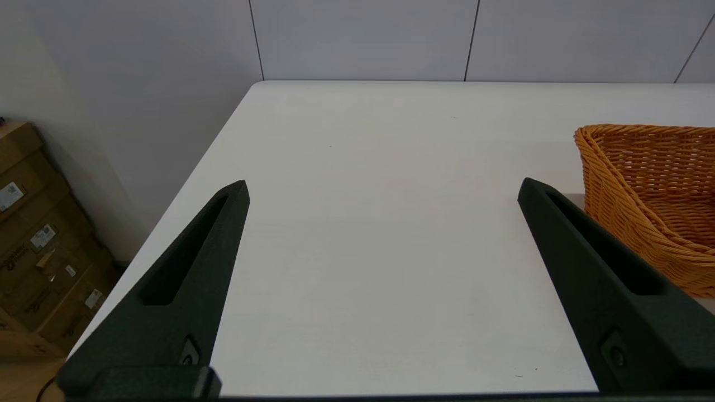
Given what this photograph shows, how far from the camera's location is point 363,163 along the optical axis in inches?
19.44

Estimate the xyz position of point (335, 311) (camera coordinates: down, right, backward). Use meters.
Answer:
(0.093, -0.024, -0.316)

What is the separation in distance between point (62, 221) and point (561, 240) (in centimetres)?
121.9

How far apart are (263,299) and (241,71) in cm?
52.8

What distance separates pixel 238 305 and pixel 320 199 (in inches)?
6.36

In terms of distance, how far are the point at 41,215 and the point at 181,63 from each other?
1.929 feet

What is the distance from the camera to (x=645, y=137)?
1.287 ft

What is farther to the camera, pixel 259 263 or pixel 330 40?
pixel 330 40

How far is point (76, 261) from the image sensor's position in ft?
3.345

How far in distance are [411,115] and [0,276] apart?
3.235 feet

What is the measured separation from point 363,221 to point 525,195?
29.2 cm

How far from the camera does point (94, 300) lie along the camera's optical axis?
1.101m

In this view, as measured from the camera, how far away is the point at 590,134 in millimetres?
382

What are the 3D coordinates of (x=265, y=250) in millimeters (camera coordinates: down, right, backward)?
(47, -100, -371)

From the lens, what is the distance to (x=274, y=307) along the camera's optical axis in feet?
1.048

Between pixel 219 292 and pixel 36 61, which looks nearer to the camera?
pixel 219 292

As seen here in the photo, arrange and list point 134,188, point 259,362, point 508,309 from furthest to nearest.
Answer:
1. point 134,188
2. point 508,309
3. point 259,362

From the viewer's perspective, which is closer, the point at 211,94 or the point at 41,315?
the point at 211,94

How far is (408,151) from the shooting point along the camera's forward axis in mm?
517

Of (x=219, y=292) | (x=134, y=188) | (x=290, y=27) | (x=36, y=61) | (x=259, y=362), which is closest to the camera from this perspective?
(x=219, y=292)

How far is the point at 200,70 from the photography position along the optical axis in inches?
27.39

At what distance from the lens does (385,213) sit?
0.417m

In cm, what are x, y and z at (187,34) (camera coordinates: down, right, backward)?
(-31.2, -32.0, -65.2)
